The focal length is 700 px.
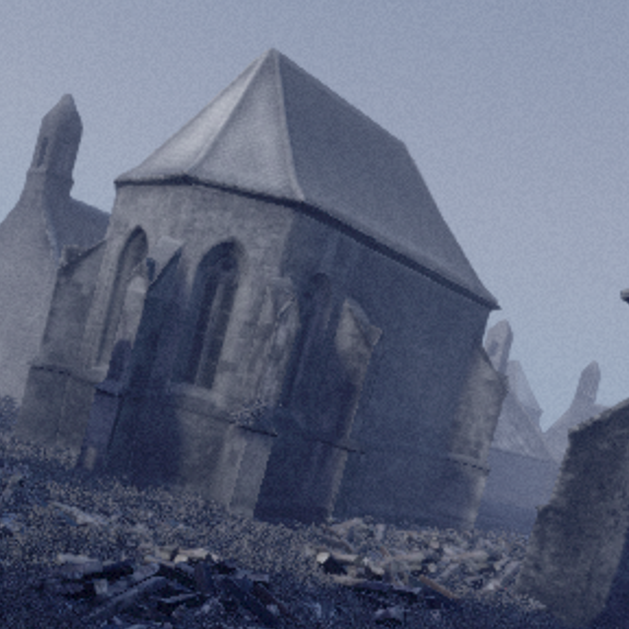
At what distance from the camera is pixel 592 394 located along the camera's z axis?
2898 inches

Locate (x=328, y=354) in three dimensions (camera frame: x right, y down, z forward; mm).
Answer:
(221, 1131, 18698)

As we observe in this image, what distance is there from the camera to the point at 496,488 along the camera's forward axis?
165 ft

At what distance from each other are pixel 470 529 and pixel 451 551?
6.12m

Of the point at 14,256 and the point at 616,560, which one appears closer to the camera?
the point at 616,560

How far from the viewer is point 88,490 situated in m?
13.9

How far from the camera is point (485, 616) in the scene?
1245 cm

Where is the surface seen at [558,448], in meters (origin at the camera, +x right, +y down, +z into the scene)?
(21.51, 12.72, 68.27)

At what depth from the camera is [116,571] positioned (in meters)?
8.61

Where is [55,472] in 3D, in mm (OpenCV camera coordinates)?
(-5890, 3588, 14779)

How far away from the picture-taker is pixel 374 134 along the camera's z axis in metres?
23.4

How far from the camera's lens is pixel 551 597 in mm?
16145

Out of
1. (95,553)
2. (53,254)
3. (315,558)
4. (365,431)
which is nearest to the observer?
(95,553)

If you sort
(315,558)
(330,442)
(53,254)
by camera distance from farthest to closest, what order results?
(53,254) → (330,442) → (315,558)

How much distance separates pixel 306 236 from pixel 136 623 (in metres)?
11.2

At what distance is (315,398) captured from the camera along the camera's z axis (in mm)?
18527

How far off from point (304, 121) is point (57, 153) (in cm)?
1416

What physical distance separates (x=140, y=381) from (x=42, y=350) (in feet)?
11.4

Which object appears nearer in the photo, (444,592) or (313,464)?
(444,592)

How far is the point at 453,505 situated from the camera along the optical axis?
77.2 ft

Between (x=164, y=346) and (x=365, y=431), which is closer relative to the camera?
(x=164, y=346)

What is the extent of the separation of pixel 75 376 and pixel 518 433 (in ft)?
142

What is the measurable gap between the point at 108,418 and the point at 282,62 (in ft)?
36.7
